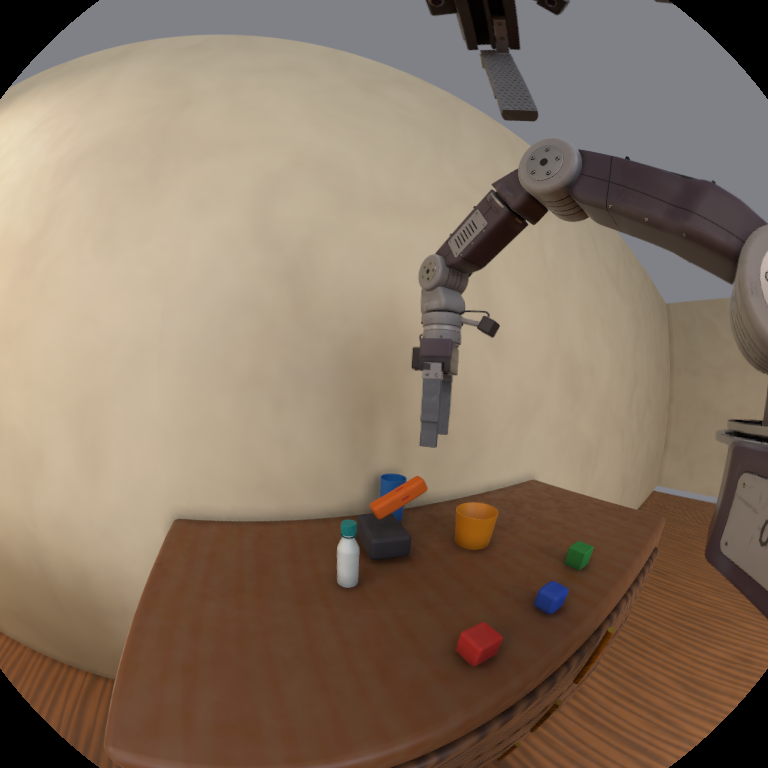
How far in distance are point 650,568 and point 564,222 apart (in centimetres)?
163.8

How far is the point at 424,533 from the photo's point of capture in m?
0.644

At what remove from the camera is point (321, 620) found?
326 millimetres

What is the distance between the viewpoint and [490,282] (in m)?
0.932

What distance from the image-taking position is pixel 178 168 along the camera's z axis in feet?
1.592

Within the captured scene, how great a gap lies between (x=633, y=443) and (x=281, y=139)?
117.44 inches

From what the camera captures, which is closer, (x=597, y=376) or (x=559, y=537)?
(x=559, y=537)

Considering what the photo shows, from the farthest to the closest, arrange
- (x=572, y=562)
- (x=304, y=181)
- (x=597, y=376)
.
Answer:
1. (x=597, y=376)
2. (x=304, y=181)
3. (x=572, y=562)

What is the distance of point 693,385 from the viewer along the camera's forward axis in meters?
2.326

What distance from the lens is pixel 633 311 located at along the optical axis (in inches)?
68.26

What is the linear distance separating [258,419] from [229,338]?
20.1cm

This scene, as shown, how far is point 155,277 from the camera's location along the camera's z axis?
0.502 meters

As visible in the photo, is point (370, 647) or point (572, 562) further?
point (572, 562)

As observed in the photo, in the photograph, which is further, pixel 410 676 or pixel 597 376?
pixel 597 376

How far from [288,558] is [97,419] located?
1.854 feet

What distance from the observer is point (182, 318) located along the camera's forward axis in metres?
0.542

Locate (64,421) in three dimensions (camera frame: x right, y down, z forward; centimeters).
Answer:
(-79.9, 9.4, 39.3)

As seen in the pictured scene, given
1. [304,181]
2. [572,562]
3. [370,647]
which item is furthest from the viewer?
[304,181]

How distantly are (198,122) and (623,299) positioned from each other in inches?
104.64

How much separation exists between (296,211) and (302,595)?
858 millimetres

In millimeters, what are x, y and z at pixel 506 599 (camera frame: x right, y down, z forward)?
(214, 377, 373)

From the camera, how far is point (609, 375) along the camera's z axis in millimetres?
1429

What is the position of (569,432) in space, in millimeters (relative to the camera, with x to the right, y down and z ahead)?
(909, 238, 1197)
